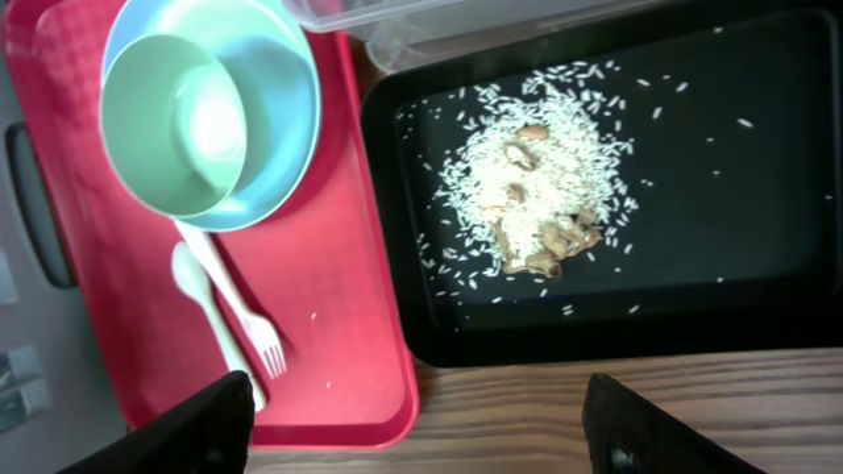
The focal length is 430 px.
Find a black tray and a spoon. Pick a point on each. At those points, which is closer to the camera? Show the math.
Black tray: at (739, 225), depth ≈ 25.1 cm
Spoon: at (189, 274), depth ≈ 35.7 cm
Depths: 25.1 < 35.7
Answer: black tray
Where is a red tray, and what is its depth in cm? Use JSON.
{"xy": [308, 257], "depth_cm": 32.9}
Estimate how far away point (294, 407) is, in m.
0.362
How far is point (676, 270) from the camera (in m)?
0.264
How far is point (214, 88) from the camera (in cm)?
31.7
